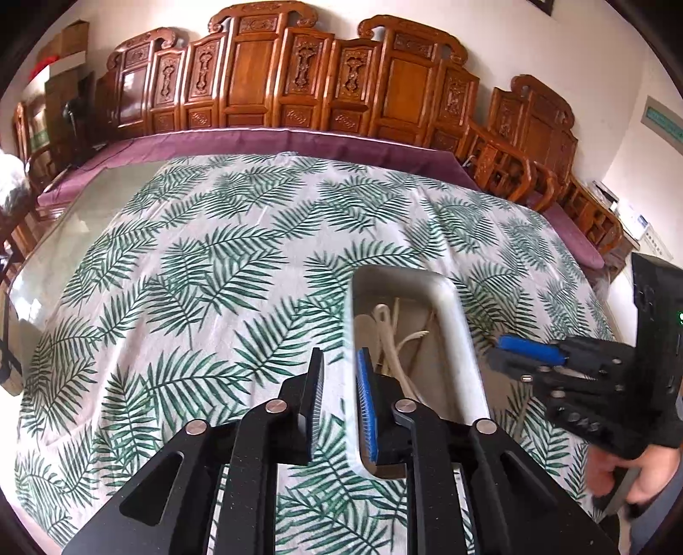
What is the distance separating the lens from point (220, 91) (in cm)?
85.0

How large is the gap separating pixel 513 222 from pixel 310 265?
1.746ft

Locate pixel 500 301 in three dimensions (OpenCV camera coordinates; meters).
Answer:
(0.246, 0.017, 0.353)

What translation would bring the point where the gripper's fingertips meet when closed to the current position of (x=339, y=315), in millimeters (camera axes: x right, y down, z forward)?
(-2, -7, 166)

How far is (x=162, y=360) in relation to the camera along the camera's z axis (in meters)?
0.223

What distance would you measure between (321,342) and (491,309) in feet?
0.830

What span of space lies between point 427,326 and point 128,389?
34.8cm

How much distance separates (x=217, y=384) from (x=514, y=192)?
93.9 cm

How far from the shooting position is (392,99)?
92.9 cm

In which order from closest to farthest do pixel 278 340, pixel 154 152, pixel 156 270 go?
pixel 278 340 → pixel 156 270 → pixel 154 152

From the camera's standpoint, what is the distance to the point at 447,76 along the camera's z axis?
832mm

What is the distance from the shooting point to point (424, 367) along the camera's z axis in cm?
26.9

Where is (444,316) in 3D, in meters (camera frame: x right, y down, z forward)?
(0.122, 0.030, 0.293)

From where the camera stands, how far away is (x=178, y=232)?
34.1 cm

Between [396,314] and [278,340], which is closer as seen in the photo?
[278,340]

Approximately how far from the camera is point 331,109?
3.138ft

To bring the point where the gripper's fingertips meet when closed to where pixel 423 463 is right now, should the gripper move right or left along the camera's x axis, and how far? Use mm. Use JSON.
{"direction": "right", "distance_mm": 22}

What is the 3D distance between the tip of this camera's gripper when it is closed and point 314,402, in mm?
44

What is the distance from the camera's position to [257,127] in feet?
3.201

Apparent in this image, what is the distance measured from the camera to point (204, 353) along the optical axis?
0.785 ft

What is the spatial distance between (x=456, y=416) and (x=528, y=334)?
0.197m

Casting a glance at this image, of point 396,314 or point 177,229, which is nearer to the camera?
point 396,314

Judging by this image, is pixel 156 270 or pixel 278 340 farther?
pixel 156 270

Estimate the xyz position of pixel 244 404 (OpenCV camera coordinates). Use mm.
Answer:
(-89, 106, 216)

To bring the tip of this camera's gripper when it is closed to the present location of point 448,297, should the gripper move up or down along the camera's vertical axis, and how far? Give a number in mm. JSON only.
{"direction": "up", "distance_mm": 27}

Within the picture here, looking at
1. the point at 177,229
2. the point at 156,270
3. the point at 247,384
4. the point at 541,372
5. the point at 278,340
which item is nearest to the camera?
the point at 541,372

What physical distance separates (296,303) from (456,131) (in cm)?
120.8
